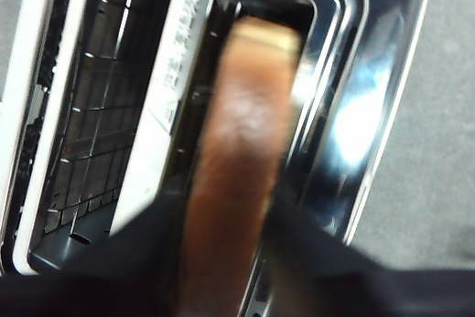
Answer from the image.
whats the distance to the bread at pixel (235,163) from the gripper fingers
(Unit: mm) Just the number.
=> 39
